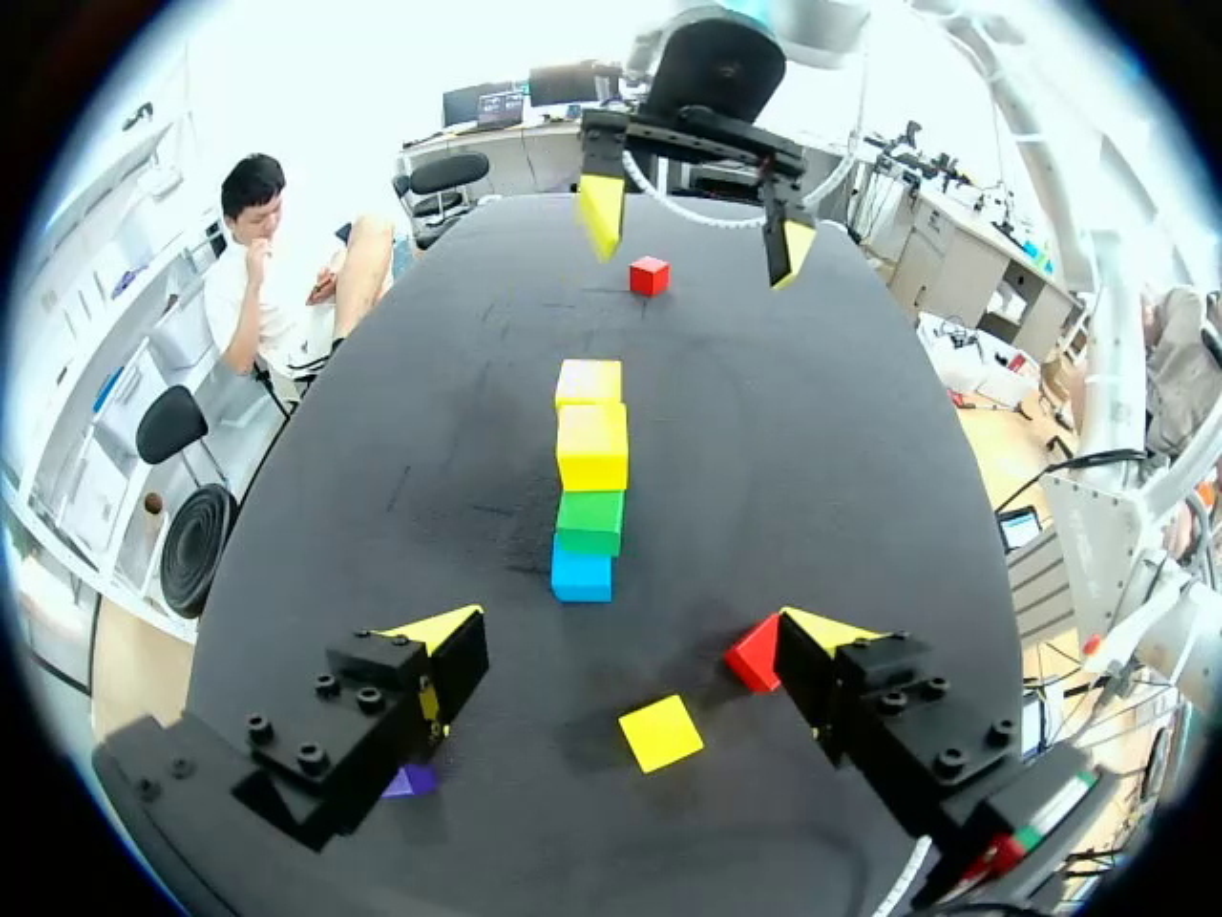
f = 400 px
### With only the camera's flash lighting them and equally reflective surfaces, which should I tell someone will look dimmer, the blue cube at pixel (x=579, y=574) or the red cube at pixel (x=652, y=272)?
the red cube

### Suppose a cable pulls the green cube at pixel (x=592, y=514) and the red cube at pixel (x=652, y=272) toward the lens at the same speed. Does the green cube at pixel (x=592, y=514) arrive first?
yes

